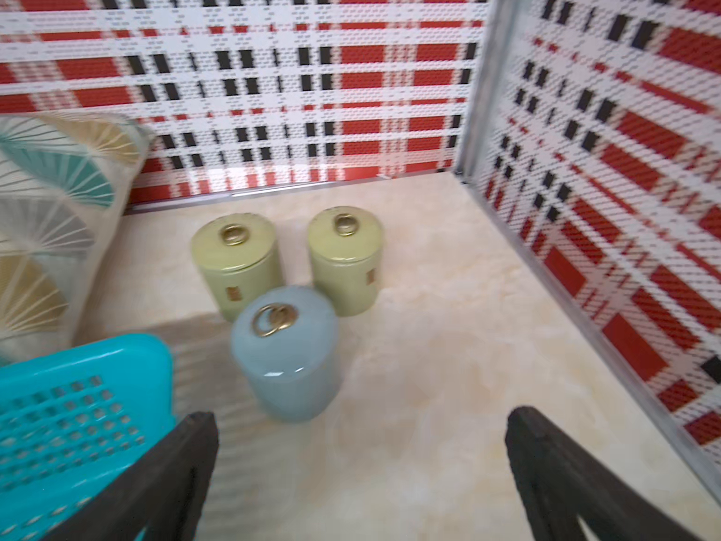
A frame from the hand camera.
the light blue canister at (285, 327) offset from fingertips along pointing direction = 12.9 cm
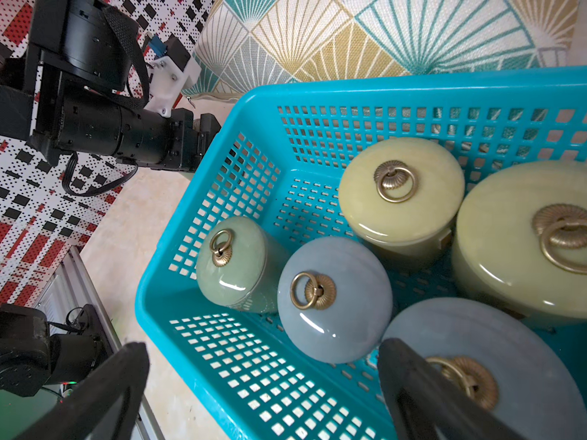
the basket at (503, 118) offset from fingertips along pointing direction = 11.3 cm
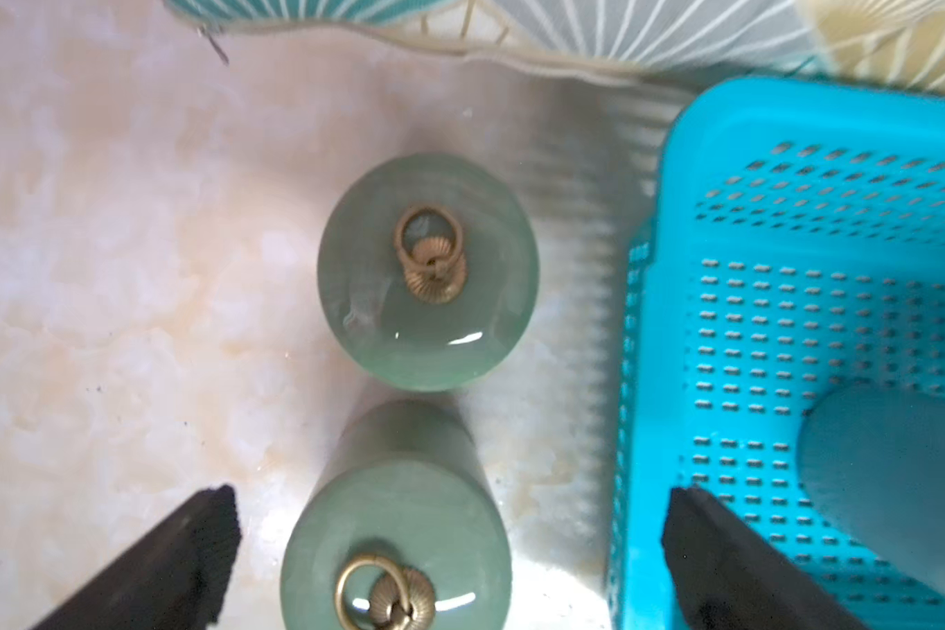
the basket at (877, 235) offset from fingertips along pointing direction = 16.2 cm
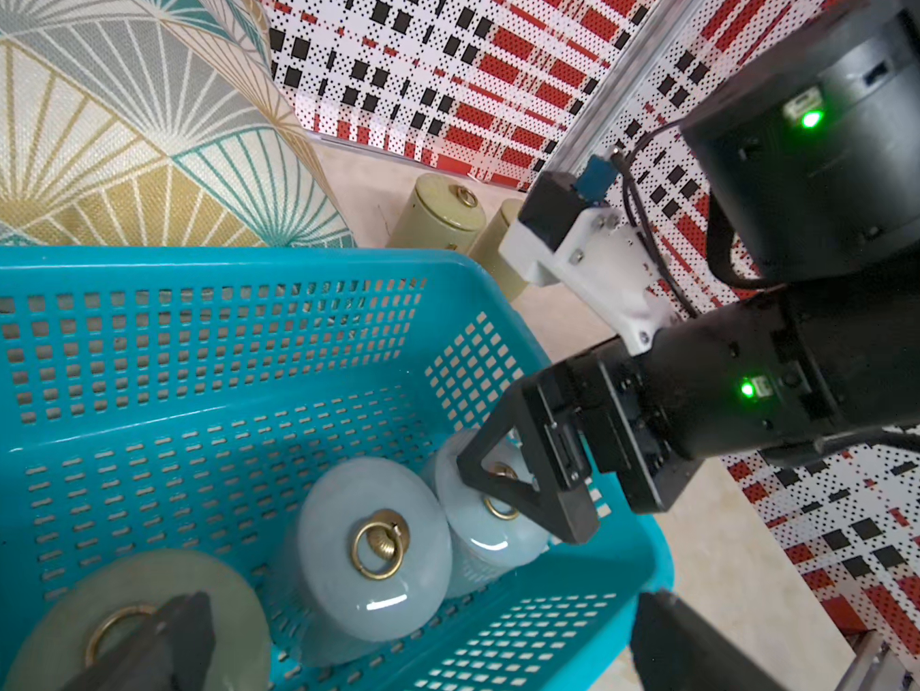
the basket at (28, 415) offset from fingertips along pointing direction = 14.1 cm
